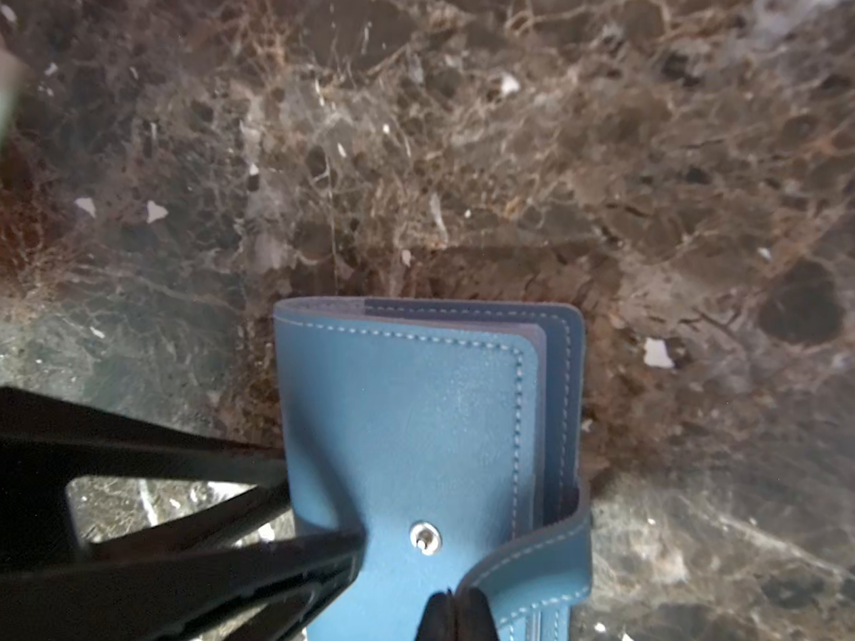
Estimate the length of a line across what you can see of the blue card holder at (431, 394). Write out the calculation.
Actual size ≈ 7.8 cm
Edge pixels: (292, 502), (586, 492)
Apparent size = √((586 - 292)² + (502 - 492)²) = 294 px
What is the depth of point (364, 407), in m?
0.110
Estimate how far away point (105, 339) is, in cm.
15.9
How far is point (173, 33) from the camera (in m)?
0.124
